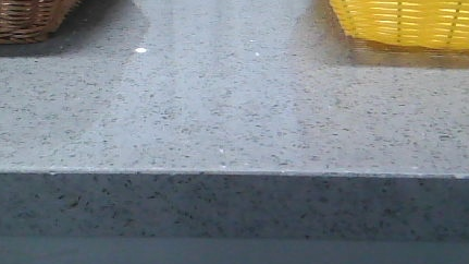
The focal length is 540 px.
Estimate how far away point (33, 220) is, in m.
0.26
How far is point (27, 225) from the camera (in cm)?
26.5
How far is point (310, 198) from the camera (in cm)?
25.5
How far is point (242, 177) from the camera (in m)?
0.25
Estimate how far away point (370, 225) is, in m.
0.26
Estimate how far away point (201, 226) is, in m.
0.26
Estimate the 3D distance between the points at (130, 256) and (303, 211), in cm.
10.4
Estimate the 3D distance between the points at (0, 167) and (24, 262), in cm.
7.4
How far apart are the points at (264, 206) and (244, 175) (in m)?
0.02
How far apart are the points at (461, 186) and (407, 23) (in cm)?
14.1
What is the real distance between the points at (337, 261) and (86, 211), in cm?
13.8
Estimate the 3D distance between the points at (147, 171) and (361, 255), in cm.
12.9
